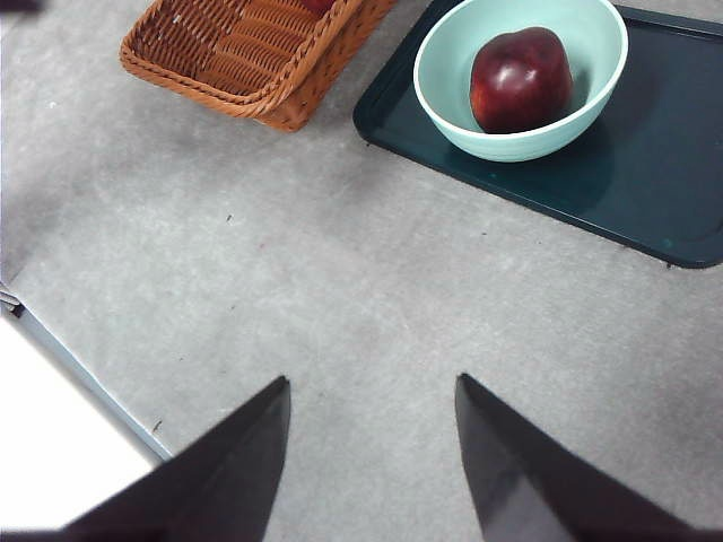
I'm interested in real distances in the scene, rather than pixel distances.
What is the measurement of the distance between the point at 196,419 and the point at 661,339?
280 mm

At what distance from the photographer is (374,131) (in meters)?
0.381

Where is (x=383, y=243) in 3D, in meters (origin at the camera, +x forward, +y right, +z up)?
(0.344, 0.009, 0.018)

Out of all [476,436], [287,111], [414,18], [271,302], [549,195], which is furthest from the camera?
[414,18]

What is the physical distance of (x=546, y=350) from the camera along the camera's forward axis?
0.283 metres

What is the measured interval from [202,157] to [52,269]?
6.27 inches

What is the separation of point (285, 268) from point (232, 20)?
268 mm

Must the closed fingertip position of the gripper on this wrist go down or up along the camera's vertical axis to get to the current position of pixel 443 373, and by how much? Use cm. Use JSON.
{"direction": "down", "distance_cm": 3.1}

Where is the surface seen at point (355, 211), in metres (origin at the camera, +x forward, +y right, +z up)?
(0.362, -0.011, 0.041)

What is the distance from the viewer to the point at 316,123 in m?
0.410

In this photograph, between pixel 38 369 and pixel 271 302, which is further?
pixel 38 369

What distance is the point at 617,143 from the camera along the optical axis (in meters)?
0.318

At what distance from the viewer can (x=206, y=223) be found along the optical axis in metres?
0.403

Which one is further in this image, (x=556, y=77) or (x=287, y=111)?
(x=287, y=111)

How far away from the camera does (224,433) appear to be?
9.3 cm

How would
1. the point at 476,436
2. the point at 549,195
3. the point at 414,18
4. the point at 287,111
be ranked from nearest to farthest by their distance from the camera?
the point at 476,436, the point at 549,195, the point at 287,111, the point at 414,18

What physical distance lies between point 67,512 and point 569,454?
0.366 metres

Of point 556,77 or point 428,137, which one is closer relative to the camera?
point 556,77

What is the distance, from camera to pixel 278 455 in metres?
0.110

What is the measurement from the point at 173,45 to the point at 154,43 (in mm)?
17

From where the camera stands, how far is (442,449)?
0.279 metres

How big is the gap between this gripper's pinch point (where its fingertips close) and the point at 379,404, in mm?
183

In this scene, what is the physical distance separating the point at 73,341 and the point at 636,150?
418mm

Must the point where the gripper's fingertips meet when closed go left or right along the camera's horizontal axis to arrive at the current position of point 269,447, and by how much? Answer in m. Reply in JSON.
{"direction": "left", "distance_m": 0.021}

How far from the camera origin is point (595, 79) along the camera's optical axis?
0.306 m

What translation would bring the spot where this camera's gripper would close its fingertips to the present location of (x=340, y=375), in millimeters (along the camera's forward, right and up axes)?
(191, -19, -36)

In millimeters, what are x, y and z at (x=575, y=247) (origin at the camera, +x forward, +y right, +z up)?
(302, 121, 13)
